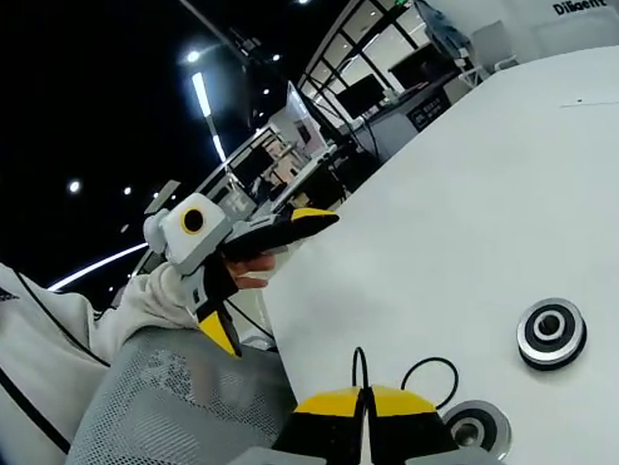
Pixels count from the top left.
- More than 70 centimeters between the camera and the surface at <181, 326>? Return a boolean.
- False
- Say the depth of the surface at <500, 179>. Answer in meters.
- About 0.250 meters
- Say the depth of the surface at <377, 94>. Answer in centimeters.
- About 249.0 centimeters
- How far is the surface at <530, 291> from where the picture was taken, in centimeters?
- About 13.1 centimeters
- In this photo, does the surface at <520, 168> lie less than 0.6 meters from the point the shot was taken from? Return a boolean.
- True
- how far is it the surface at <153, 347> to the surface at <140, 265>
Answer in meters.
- About 5.818 meters
